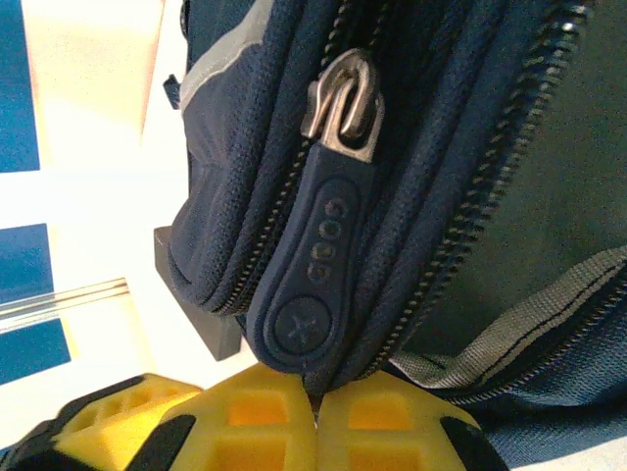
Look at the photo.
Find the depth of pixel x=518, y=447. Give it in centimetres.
It's roughly 10.0 centimetres from the lens.
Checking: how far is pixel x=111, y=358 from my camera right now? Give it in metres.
Somewhere near 0.792 metres.
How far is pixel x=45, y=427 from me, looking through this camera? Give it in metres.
It's roughly 0.158 metres from the lens.
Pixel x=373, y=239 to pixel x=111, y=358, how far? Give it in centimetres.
It's about 88.0 centimetres.
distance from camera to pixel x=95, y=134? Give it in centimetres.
Estimated at 51.2 centimetres.
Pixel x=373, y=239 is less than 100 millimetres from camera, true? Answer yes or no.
yes
